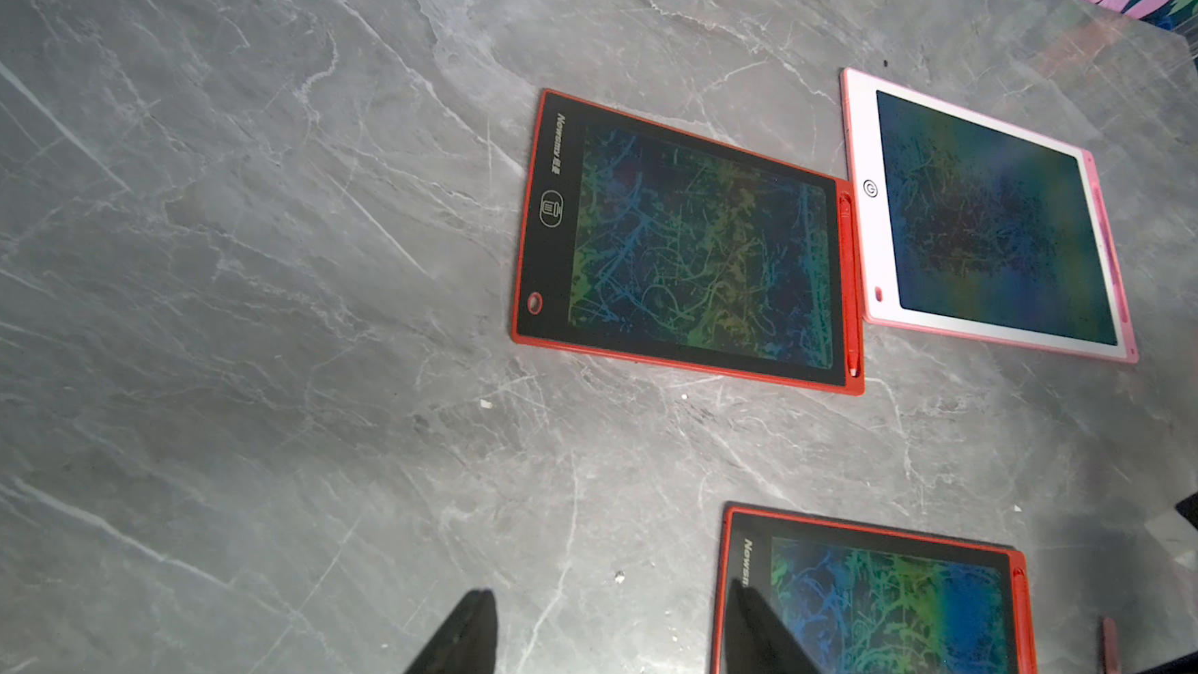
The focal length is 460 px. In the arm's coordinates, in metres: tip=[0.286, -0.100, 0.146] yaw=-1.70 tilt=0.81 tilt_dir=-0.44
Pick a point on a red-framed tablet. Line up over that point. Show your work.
Red-framed tablet: pixel (689, 253)
Spot straight below the gripper: (540, 545)
Error right in the picture ≈ 0.081 m
Error up in the picture ≈ 0.151 m
Picture right, in the arm's axes = (cos(yaw), sin(yaw)) = (cos(-1.70), sin(-1.70)) = (-0.129, -0.992)
Picture up, in the arm's axes = (-sin(yaw), cos(yaw)) = (0.992, -0.129)
Move = error right × picture right + error up × picture up = 0.081 × (-0.129, -0.992) + 0.151 × (0.992, -0.129) = (0.139, -0.100) m
Goal = tip + move = (0.286, -0.100) + (0.139, -0.100) = (0.425, -0.200) m
Length of the move = √(0.139² + (-0.100)²) = 0.171 m
Lined up to begin with (within 0.02 m)? 0.171 ≥ 0.02, so no
